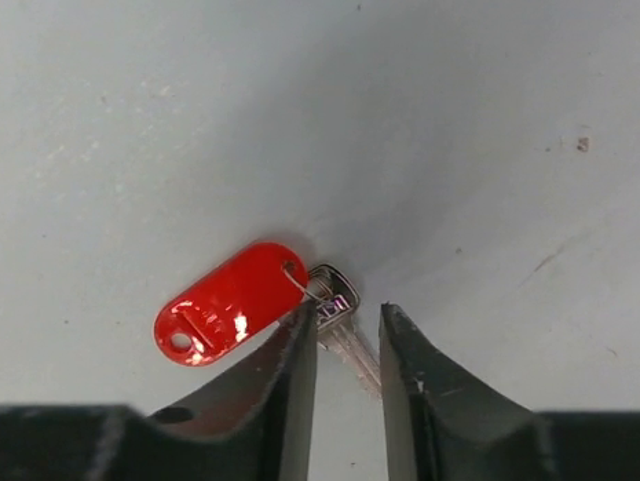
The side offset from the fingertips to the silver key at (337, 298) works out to 0.3 centimeters to the left.
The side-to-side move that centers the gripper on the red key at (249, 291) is 2.7 centimeters to the left.
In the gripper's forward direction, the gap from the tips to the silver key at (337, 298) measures 0.6 centimeters.
